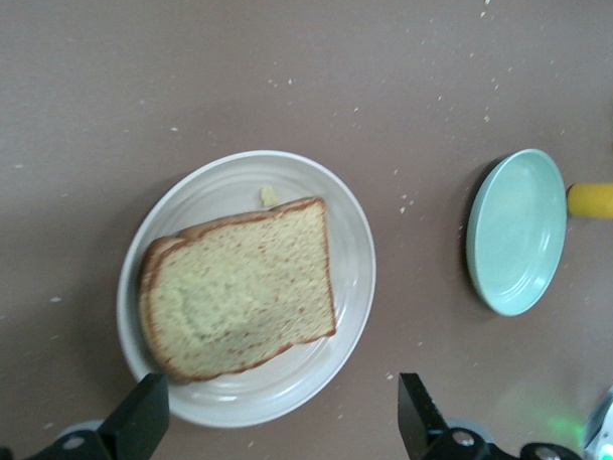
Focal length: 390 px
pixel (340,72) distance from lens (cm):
32.4
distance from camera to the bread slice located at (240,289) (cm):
27.2
